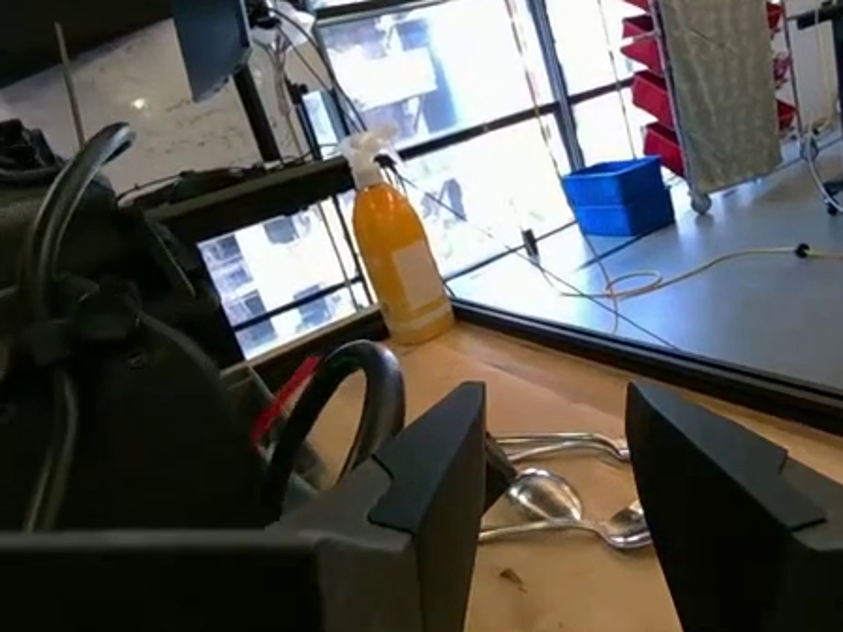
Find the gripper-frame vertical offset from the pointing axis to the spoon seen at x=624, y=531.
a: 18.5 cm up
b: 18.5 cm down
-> b
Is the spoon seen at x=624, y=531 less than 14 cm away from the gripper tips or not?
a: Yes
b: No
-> b
